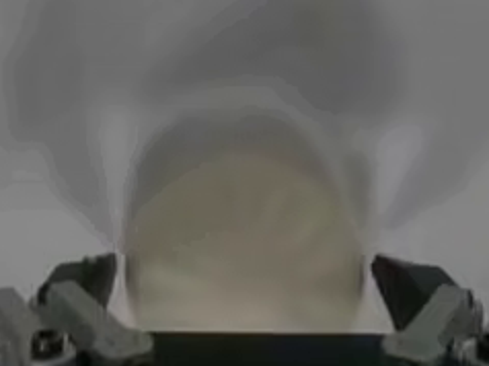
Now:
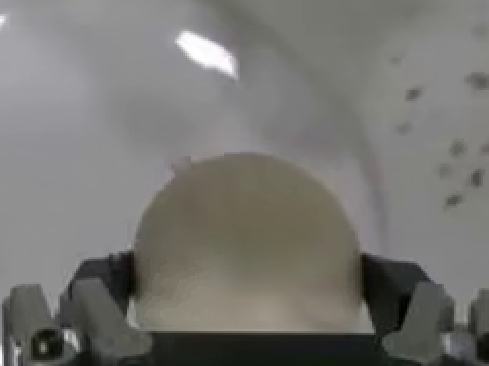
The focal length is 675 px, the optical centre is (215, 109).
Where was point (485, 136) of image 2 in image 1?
out of view
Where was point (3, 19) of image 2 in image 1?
out of view
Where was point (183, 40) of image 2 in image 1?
out of view
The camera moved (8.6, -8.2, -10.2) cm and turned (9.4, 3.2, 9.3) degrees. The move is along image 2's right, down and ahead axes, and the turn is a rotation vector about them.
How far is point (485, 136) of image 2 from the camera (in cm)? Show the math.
In image 1: out of view, so can't triangulate
Estimated depth ≈ 38.9 cm
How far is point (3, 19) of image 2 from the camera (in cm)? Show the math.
In image 1: out of view, so can't triangulate
Estimated depth ≈ 33.8 cm
